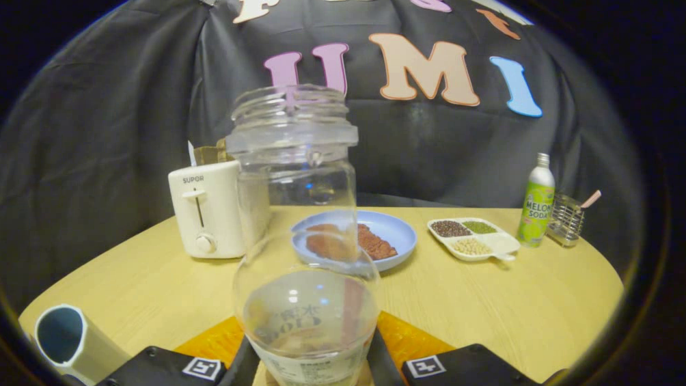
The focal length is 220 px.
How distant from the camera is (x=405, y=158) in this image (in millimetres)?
681

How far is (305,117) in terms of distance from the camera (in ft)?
0.22

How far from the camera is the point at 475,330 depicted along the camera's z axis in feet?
0.51

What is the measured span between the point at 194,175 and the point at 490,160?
2.589 ft

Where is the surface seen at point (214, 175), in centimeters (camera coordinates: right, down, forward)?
(-18.1, -3.4, 28.3)

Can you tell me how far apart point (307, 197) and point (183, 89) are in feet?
3.40

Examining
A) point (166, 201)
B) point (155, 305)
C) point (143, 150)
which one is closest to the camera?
point (155, 305)

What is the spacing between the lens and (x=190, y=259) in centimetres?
29.5

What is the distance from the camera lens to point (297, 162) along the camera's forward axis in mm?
66

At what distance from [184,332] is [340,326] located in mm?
204

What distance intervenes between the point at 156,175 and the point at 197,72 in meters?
0.60

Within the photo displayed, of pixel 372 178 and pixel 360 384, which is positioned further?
pixel 372 178

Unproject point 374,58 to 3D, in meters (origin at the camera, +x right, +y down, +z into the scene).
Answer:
(0.120, -0.527, 0.620)

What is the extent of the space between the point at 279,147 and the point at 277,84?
82.0 centimetres

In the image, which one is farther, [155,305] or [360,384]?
[155,305]

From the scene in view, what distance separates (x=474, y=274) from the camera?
25.4cm

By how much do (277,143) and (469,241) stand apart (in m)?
0.36

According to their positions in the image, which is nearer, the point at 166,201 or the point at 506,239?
the point at 506,239

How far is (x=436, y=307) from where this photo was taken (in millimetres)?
202

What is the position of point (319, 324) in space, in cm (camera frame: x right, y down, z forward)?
(-0.7, 5.3, 6.6)

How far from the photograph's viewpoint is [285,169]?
0.07 metres

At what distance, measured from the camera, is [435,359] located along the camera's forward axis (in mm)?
60

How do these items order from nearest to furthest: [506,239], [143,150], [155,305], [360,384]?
[360,384]
[155,305]
[506,239]
[143,150]
